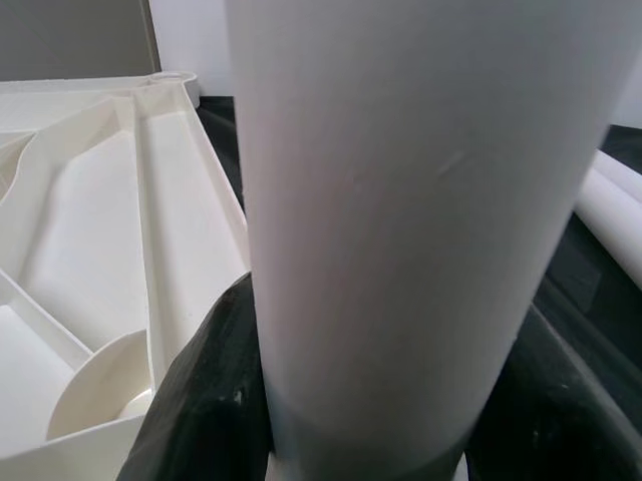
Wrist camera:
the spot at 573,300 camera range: 25.0 cm
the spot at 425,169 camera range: 5.1 cm
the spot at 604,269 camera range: 27.2 cm
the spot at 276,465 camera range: 6.6 cm
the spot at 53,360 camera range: 18.0 cm
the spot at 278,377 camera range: 5.8 cm
